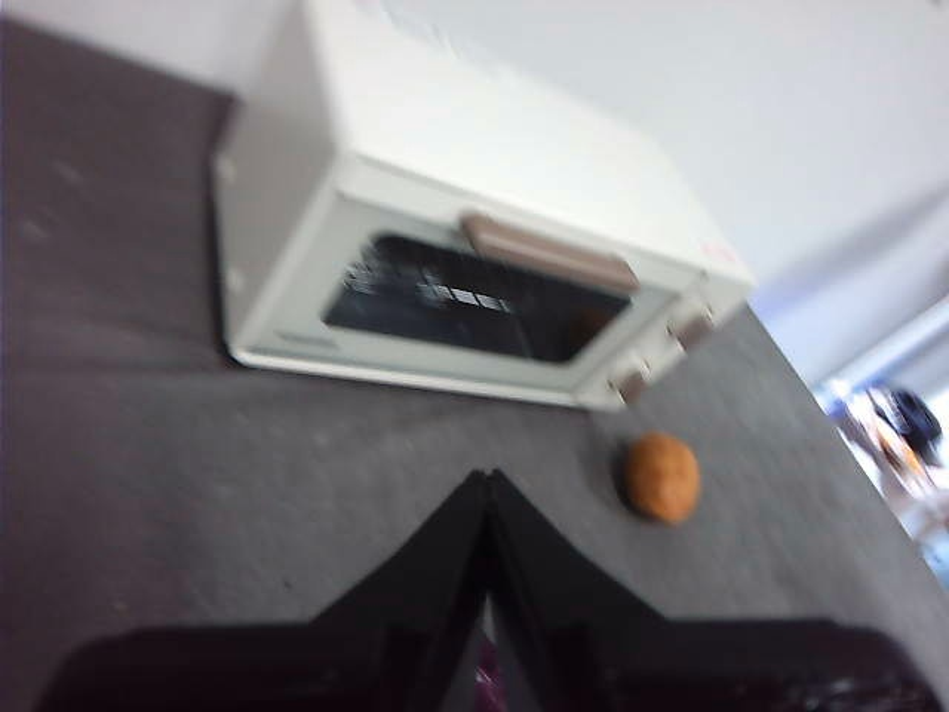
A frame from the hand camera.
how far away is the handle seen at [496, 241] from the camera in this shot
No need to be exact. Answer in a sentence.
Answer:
The depth of the handle seen at [496, 241] is 373 millimeters.
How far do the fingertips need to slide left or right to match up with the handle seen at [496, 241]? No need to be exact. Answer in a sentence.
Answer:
The left/right displacement of the handle seen at [496, 241] relative to the tool tip is 5 millimeters to the right.
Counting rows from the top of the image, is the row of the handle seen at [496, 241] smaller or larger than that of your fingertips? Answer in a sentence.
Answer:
The row number is smaller for the handle seen at [496, 241].
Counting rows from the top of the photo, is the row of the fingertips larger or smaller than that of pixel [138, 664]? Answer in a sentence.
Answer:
The row number is smaller for the fingertips.
